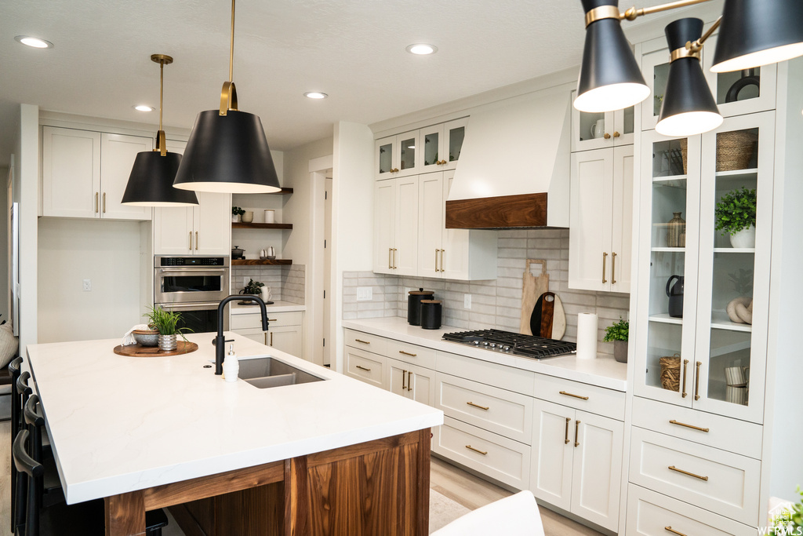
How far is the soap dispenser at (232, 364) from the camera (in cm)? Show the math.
Edge pixels: (231, 343), (231, 382)
Actual span ≈ 17.7 cm
Span in pixels = 382 - 343 = 39 px
Focal length ≈ 540 px
Distance = focal length · actual span / span in pixels = 540 · 17.7 / 39 = 245.1 cm
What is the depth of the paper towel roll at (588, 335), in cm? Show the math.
Edge pixels: (588, 312), (586, 359)
Actual span ≈ 27.3 cm
Span in pixels = √((588 - 586)² + (359 - 312)²) = 47 px
Distance = focal length · actual span / span in pixels = 540 · 27.3 / 47 = 313.7 cm
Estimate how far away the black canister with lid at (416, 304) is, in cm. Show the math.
Edge pixels: (420, 288), (419, 325)
Actual span ≈ 30.8 cm
Span in pixels = √((420 - 419)² + (325 - 288)²) = 37 px
Distance = focal length · actual span / span in pixels = 540 · 30.8 / 37 = 449.5 cm
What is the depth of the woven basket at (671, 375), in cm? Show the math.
Edge pixels: (670, 356), (670, 390)
Actual span ≈ 16.0 cm
Span in pixels = 390 - 356 = 34 px
Distance = focal length · actual span / span in pixels = 540 · 16.0 / 34 = 254.1 cm
